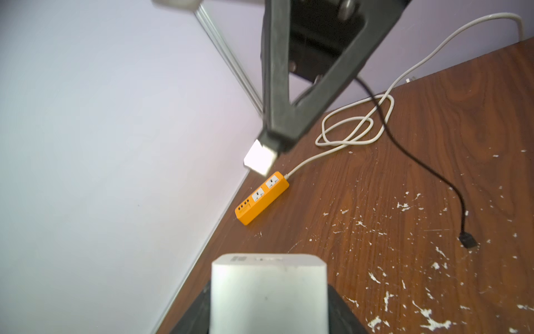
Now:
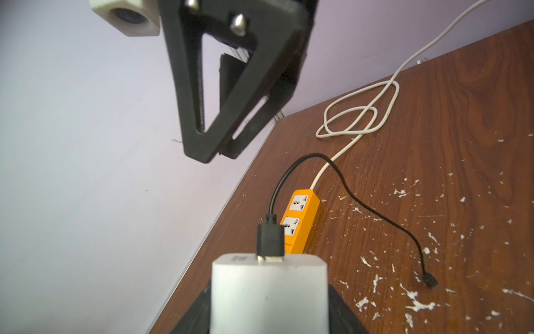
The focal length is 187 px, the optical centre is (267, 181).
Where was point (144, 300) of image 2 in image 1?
[132, 326]
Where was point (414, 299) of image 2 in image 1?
[428, 317]
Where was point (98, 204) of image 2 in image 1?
[83, 221]
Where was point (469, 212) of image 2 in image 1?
[474, 226]
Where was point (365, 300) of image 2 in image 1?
[378, 319]
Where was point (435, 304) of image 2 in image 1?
[450, 322]
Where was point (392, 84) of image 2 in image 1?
[387, 98]
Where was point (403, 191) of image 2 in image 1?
[406, 205]
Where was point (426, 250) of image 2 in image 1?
[436, 265]
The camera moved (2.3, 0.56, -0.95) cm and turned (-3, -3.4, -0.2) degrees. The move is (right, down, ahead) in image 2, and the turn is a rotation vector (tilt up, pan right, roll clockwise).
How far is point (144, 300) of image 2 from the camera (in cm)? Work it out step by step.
Match in image 1: (132, 326)
Lens distortion: small, but non-square pixels can throw off triangulation
Estimated depth ≈ 47.3 cm
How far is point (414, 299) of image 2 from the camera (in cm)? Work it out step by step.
Match in image 1: (428, 317)
Lens distortion: small, but non-square pixels can throw off triangulation
Estimated depth ≈ 20.9 cm
